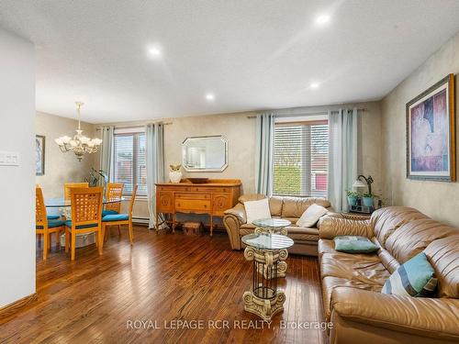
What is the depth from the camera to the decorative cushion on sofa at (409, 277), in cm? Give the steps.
Edge pixels: (382, 286), (437, 286)
True size parallel to the image plane: about 32.6 cm
Size in the image = 437 - 382 = 55 px
Focal length: about 240 px
Depth = focal length * true size / size in the image = 240 * 32.6 / 55 = 142.3 cm
